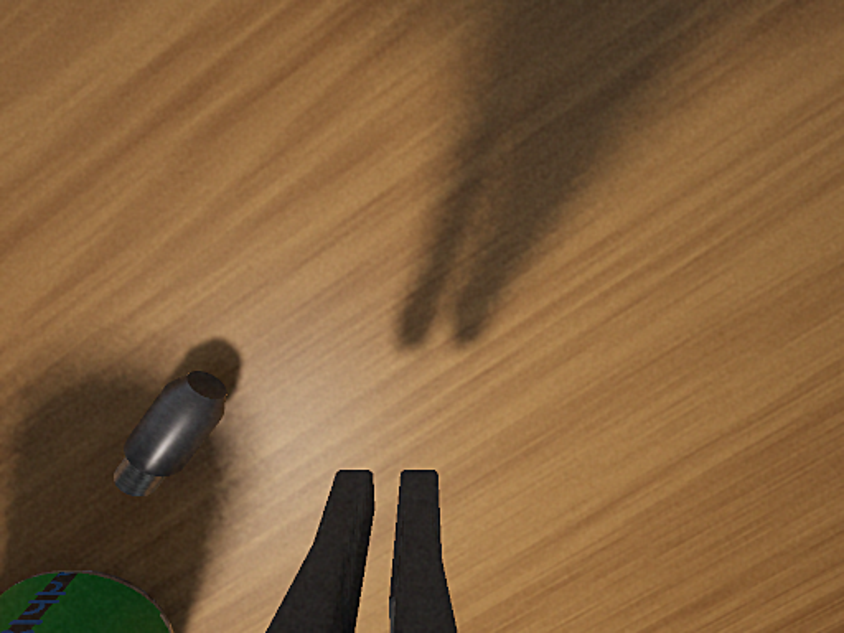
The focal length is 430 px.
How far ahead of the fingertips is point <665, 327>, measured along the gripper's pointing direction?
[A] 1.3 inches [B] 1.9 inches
B
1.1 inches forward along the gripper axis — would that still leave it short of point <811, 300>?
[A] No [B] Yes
B
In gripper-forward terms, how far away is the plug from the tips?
0.7 inches
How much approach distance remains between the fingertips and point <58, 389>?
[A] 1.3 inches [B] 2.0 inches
A
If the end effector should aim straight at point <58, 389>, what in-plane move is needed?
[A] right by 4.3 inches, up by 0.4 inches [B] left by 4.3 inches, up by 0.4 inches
B
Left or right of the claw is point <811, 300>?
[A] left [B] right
B
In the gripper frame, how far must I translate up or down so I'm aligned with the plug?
Up by 0.2 inches
